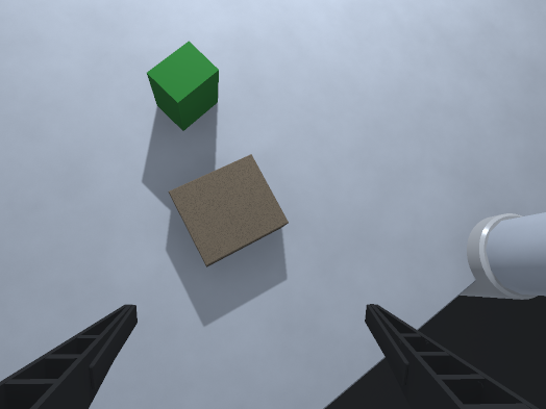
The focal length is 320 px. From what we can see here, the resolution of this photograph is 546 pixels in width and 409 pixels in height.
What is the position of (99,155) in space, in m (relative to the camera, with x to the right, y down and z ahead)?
(-0.164, -0.046, 0.305)

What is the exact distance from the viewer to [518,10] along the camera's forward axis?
447 millimetres

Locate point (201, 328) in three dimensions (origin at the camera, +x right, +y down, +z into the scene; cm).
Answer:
(-6.4, 11.1, 28.7)

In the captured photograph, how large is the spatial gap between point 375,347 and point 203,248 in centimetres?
19.2

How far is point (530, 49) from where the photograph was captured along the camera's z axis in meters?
0.44

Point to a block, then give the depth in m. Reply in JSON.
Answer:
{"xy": [184, 85], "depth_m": 0.277}

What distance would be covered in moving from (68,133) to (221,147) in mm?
143

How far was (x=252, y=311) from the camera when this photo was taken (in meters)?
0.30

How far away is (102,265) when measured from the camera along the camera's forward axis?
284mm

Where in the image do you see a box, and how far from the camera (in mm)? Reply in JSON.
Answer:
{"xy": [228, 209], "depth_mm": 285}

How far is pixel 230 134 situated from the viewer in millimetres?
333

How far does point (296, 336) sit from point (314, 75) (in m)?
0.28

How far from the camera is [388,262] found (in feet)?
1.09

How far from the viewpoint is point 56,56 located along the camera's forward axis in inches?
12.54

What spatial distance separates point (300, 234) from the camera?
0.32 meters
